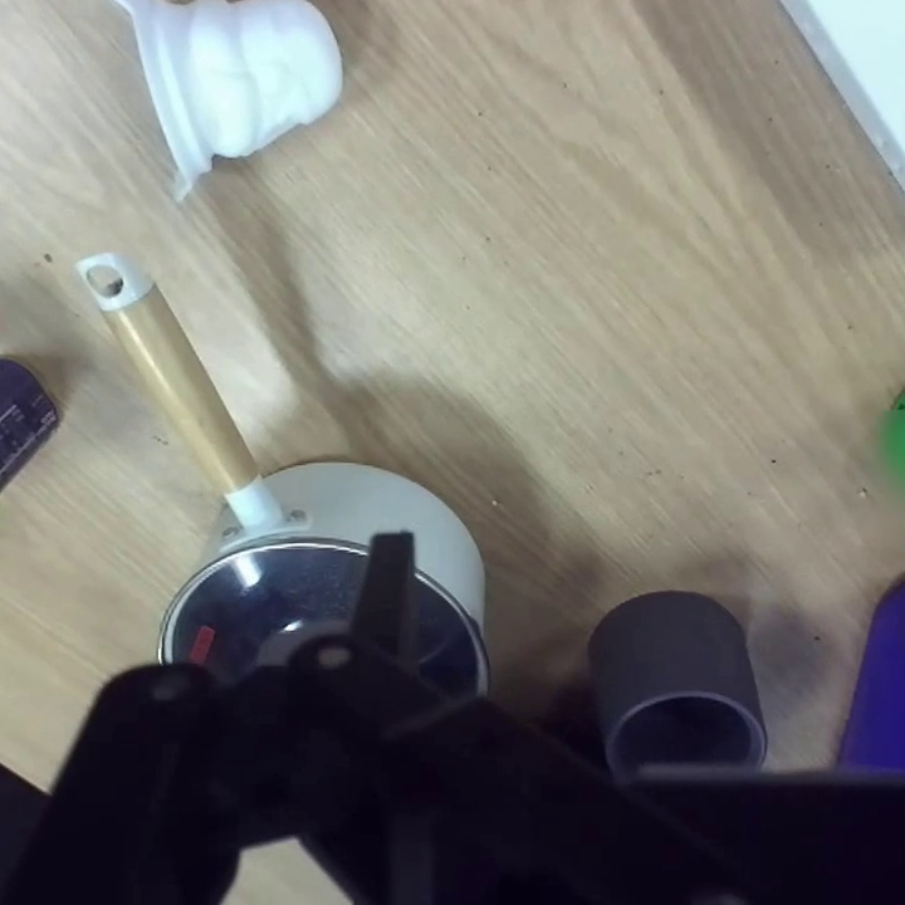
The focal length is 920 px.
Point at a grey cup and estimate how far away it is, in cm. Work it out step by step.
Position in the image: (676, 660)
Opposite edges: (593, 702), (752, 670)
Size in pixels = √((752 - 593)² + (702 - 670)²) = 162 px
Actual size ≈ 8.9 cm
Distance from the camera = focal length × actual size / size in pixels = 920 × 8.9 / 162 = 50.5 cm
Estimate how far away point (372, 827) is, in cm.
10.7
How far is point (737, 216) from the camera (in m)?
0.434
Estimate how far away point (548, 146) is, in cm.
42.1
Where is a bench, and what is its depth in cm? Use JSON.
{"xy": [551, 277], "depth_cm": 45.1}
